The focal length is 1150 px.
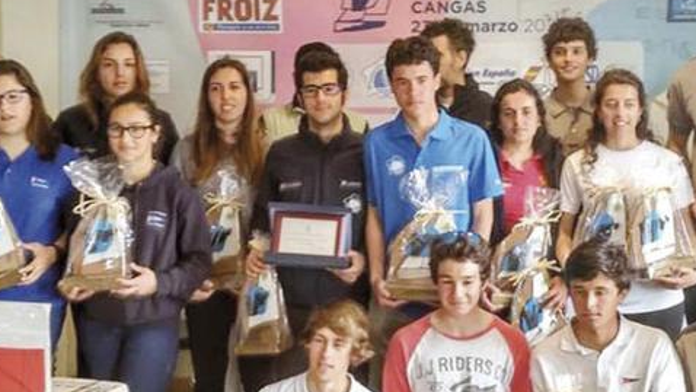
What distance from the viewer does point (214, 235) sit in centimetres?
362

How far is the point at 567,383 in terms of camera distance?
282 centimetres

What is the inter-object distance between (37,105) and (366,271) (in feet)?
3.60

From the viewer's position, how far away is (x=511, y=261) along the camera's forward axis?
3256 mm

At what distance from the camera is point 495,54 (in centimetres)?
496

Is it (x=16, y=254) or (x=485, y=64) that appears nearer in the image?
(x=16, y=254)

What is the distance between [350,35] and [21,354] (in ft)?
10.1

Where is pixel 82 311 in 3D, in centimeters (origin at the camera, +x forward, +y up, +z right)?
(346, -34, -79)

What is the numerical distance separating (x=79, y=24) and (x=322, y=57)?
1.92 m

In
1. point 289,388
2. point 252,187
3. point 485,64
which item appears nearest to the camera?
point 289,388

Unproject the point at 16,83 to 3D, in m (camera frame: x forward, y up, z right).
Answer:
(3.43, 0.33, -0.96)

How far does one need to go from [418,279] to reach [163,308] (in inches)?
28.6

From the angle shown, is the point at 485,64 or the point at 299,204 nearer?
the point at 299,204

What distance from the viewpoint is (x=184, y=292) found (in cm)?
331

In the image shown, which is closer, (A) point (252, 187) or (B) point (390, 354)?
(B) point (390, 354)

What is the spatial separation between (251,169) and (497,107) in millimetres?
810

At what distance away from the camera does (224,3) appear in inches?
199

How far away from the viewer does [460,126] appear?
3325 mm

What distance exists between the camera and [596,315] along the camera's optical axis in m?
2.88

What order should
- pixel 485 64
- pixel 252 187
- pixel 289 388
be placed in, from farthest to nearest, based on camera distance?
pixel 485 64 → pixel 252 187 → pixel 289 388

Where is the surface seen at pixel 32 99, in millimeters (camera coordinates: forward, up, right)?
(3479, 284, -931)

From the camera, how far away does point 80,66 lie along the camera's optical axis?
16.6 ft

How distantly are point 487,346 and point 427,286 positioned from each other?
1.05ft
